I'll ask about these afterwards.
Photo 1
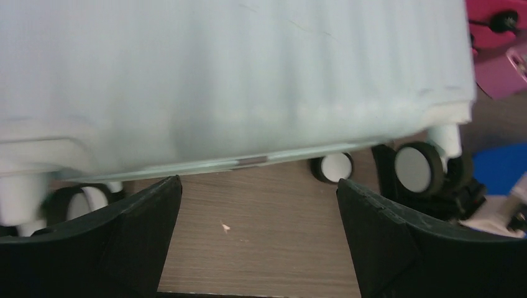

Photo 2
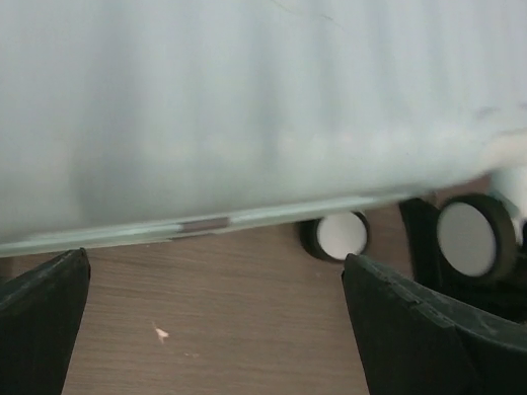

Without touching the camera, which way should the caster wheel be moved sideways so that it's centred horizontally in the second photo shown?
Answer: left
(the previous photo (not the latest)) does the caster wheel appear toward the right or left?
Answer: right
